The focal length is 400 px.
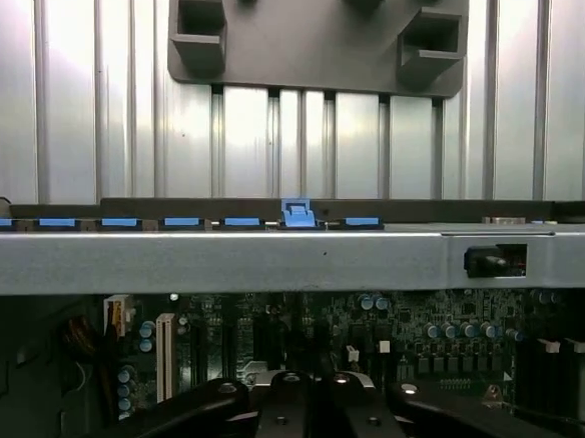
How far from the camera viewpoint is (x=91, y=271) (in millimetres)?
107

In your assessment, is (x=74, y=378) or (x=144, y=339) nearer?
(x=74, y=378)

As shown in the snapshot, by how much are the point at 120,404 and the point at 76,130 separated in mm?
186

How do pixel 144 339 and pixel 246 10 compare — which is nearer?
pixel 144 339

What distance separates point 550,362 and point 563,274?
19.8 centimetres

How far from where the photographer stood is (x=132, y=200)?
0.26 meters

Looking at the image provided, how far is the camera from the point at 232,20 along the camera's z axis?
0.893 ft

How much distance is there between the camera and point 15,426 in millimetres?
160

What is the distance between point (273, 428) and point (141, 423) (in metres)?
0.03

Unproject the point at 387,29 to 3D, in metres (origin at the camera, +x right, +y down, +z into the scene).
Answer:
(0.067, -0.134, 0.282)

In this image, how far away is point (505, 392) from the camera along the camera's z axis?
0.902 ft

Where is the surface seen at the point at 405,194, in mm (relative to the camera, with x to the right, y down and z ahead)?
(81, -18, 287)

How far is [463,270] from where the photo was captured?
11.7cm

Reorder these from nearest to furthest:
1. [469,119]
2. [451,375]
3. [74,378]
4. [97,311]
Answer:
[74,378]
[97,311]
[451,375]
[469,119]

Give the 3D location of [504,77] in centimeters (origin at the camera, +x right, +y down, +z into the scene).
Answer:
(15.6, -10.4, 29.4)

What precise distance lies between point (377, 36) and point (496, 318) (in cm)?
21.5

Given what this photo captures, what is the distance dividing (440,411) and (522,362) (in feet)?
0.76

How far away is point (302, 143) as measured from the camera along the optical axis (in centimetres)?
28.3

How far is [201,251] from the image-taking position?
4.31 inches

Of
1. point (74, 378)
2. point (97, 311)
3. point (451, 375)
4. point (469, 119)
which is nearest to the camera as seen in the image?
point (74, 378)

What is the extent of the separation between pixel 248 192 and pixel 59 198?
13.0 centimetres

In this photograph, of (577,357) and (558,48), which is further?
(558,48)

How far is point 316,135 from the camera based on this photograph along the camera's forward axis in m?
0.28
